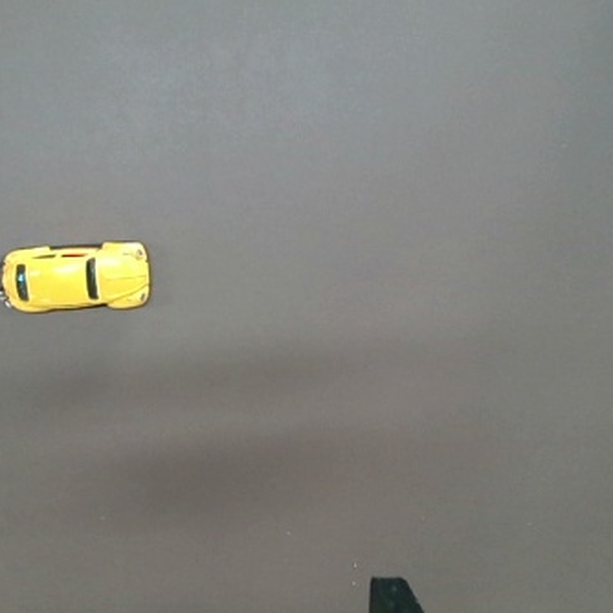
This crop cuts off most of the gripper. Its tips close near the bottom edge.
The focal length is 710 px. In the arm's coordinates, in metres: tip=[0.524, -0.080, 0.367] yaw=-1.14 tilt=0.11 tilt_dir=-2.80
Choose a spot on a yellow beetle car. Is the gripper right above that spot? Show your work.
Yellow beetle car: pixel (105, 274)
Going straight down, the gripper lands at: (198, 310)
Gap right in the picture ≈ -0.064 m
Gap up in the picture ≈ 0.031 m
Picture right, in the arm's axes = (cos(yaw), sin(yaw)) = (cos(-1.14), sin(-1.14)) = (0.418, -0.909)
Picture up, in the arm's axes = (-sin(yaw), cos(yaw)) = (0.909, 0.418)
Move = gap right · picture right + gap up · picture up = -0.064 · (0.418, -0.909) + 0.031 · (0.909, 0.418) = (0.001, 0.071) m
Target = tip + move = (0.524, -0.080) + (0.001, 0.071) = (0.525, -0.009) m
Distance to move = √(0.001² + 0.071²) = 0.071 m
Lined up (within 0.02 m)? 0.071 ≥ 0.02, so no
